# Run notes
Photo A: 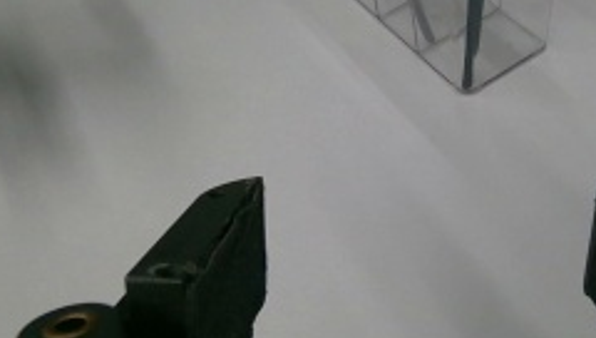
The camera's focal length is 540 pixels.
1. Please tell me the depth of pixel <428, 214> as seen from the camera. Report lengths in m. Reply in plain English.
The z-distance from the camera to pixel <428, 214> is 0.244 metres.
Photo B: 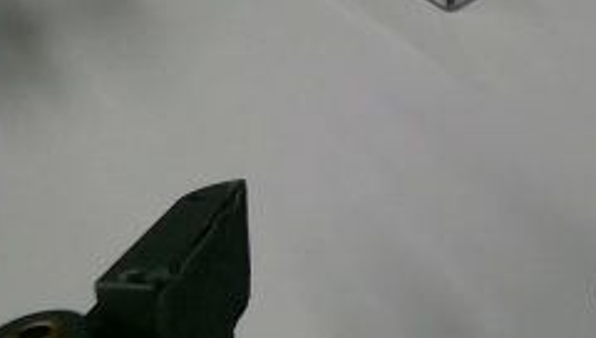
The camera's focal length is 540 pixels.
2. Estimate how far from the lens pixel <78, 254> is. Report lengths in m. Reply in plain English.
Pixel <78, 254> appears at a camera distance of 0.262 metres.
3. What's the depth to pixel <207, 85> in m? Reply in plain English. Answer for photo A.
Pixel <207, 85> is at a depth of 0.337 metres.
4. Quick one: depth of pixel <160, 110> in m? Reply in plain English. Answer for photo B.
The camera sees pixel <160, 110> at a depth of 0.309 metres.
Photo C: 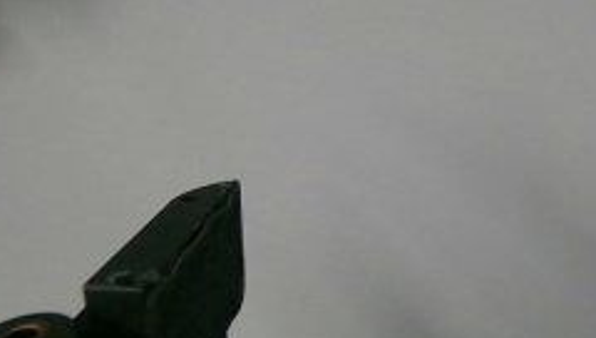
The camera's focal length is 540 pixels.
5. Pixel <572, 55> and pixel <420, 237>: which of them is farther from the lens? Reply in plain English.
Of pixel <572, 55> and pixel <420, 237>, the camera is farther from pixel <572, 55>.
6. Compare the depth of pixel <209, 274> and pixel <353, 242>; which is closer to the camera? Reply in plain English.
Comparing pixel <209, 274> with pixel <353, 242>, the nearer to the camera is pixel <209, 274>.
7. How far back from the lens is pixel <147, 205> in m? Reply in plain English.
In this image, the depth of pixel <147, 205> is roughly 0.233 metres.
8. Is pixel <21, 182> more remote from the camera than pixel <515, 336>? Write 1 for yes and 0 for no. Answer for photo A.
1
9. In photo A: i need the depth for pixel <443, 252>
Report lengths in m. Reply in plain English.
Relative to the camera, pixel <443, 252> sits at a depth of 0.232 metres.
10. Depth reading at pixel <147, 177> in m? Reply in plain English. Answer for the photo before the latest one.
The photo places pixel <147, 177> at a depth of 0.281 metres.
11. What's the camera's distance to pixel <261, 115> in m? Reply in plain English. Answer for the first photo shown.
Pixel <261, 115> appears at a camera distance of 0.311 metres.
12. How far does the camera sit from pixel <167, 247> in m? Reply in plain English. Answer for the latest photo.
Seen from the camera, pixel <167, 247> lies at a depth of 0.077 metres.
